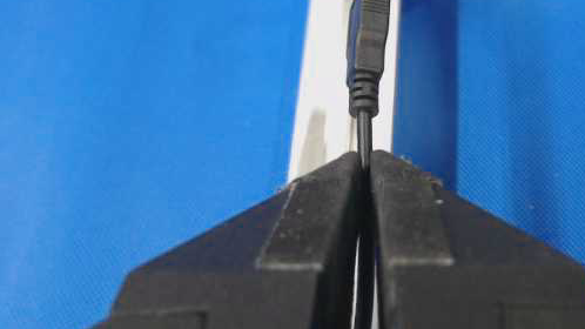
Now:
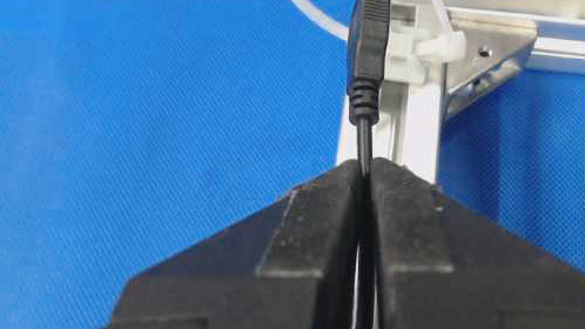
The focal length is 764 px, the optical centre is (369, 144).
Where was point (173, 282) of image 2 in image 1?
on the gripper
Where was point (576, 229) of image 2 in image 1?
[526, 79]
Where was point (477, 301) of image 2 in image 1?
on the gripper
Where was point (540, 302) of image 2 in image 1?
on the gripper
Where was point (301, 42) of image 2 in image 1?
out of view
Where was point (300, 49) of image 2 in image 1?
out of view
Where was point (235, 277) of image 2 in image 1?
on the gripper
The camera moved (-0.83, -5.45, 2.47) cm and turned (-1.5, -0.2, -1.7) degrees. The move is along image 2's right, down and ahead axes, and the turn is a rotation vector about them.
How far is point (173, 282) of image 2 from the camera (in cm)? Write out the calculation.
In image 1: it moves with the camera, so can't triangulate
Estimated depth ≈ 8.0 cm
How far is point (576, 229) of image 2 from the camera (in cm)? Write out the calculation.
In image 1: (526, 79)
Lens distortion: small
Corrected for the turn = (526, 79) rotated by (1.5, 0.2, 1.7) degrees = (531, 63)
Shift in y = 63 - 229 = -166 px
Pixels from centre = 63 - 144 = -81 px
Depth = (focal length × move down - pixels from centre × move ahead) / shift = (764 × (-5.45) - (-81) × 2.47) / (-166) = (-4163.8 - (-200.07)) / (-166) = -3963.73 / (-166) = 23.9 cm
